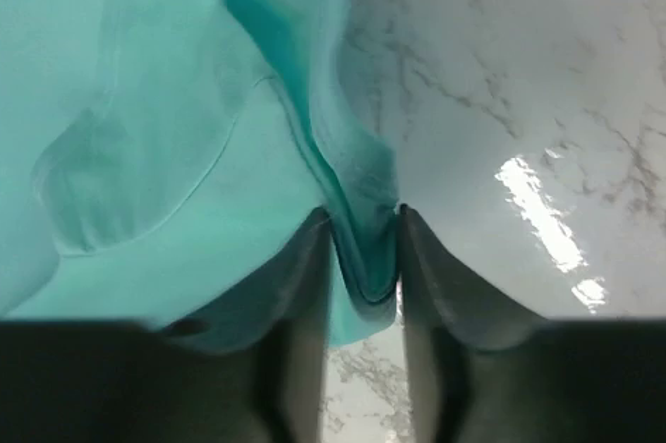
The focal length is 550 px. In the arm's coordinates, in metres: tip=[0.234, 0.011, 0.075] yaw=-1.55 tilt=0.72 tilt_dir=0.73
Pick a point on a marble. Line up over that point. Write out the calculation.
Marble: at (586, 55)
Where the gripper would land: (364, 219)
Gap right in the picture ≈ 0.042 m
Gap up in the picture ≈ 0.038 m
Picture right, in the arm's axes = (cos(yaw), sin(yaw)) = (cos(-1.55), sin(-1.55)) = (0.021, -1.000)
Picture up, in the arm's axes = (-sin(yaw), cos(yaw)) = (1.000, 0.021)
Move = gap right · picture right + gap up · picture up = 0.042 · (0.021, -1.000) + 0.038 · (1.000, 0.021) = (0.039, -0.041) m
Target = tip + move = (0.234, 0.011) + (0.039, -0.041) = (0.273, -0.030) m
Distance to move = √(0.039² + (-0.041)²) = 0.057 m
Lined up before moving (within 0.02 m)? 0.057 ≥ 0.02, so no
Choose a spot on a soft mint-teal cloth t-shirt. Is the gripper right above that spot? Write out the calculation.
Soft mint-teal cloth t-shirt: at (140, 120)
Where the gripper would land: (364, 219)
Gap right in the picture ≈ -0.151 m
Gap up in the picture ≈ -0.007 m (as if seen from straight overhead; perspective puts the point's pixel above the landing spot)
Picture right, in the arm's axes = (cos(yaw), sin(yaw)) = (cos(-1.55), sin(-1.55)) = (0.021, -1.000)
Picture up, in the arm's axes = (-sin(yaw), cos(yaw)) = (1.000, 0.021)
Move = gap right · picture right + gap up · picture up = -0.151 · (0.021, -1.000) + (-0.007) · (1.000, 0.021) = (-0.010, 0.151) m
Target = tip + move = (0.234, 0.011) + (-0.010, 0.151) = (0.224, 0.162) m
Distance to move = √((-0.010)² + 0.151²) = 0.151 m
Lined up (within 0.02 m)? 0.151 ≥ 0.02, so no
